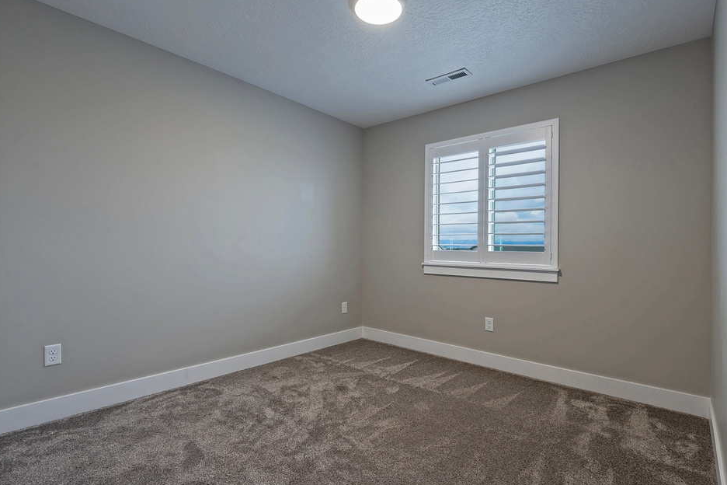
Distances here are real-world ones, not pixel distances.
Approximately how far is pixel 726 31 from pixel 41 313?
396 centimetres

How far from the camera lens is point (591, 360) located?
2860 millimetres

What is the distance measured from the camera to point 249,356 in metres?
3.39

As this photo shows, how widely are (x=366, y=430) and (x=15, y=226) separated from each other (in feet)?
7.83

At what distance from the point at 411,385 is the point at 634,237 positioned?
2.00m

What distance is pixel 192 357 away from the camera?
304cm

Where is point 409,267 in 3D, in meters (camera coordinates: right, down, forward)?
(0.51, 0.28, 4.07)

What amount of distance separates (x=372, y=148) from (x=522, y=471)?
355cm

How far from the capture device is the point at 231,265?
129 inches

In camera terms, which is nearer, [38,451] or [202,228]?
[38,451]

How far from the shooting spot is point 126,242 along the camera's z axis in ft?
8.82

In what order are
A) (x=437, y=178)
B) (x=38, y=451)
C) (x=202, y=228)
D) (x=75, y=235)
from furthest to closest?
1. (x=437, y=178)
2. (x=202, y=228)
3. (x=75, y=235)
4. (x=38, y=451)

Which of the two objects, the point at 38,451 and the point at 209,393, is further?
the point at 209,393

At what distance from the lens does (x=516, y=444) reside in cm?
207

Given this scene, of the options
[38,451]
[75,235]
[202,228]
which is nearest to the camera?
[38,451]

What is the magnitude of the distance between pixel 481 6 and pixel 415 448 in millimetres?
2571

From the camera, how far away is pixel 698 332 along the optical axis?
7.99 ft

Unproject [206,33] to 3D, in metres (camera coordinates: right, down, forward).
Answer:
(-1.06, -1.42, 2.62)

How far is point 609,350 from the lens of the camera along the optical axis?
278 cm

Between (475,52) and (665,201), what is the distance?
5.57ft

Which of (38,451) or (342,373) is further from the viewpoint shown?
(342,373)

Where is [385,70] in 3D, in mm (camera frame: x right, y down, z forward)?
(181, -1379, 3048)

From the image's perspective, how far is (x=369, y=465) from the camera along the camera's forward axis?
1896 millimetres
